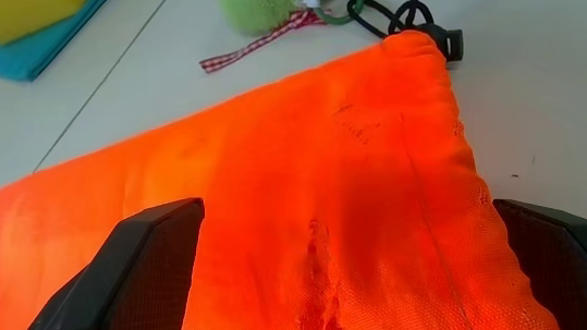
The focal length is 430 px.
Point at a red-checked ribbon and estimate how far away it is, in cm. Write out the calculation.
Location: (301, 19)
Edges: (200, 65), (316, 14)
Size in the image = √((316 − 200)² + (65 − 14)²) = 127 px
Real size ≈ 6.3 cm
Distance = focal length × real size / size in the image = 430 × 6.3 / 127 = 21.3 cm
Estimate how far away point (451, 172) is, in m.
0.103
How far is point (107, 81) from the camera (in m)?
0.260
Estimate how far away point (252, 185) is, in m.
0.126
